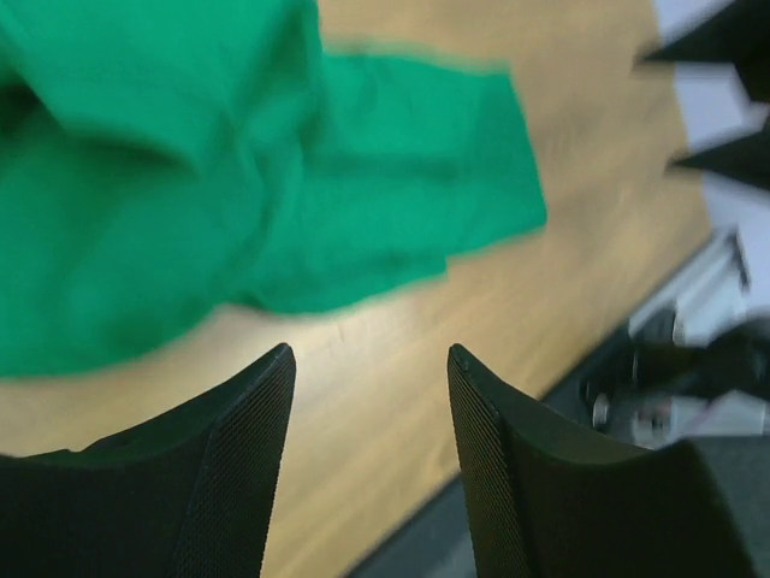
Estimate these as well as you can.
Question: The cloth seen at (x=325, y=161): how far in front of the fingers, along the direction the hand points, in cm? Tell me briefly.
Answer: Approx. 16.8 cm.

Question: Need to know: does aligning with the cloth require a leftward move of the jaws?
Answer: yes

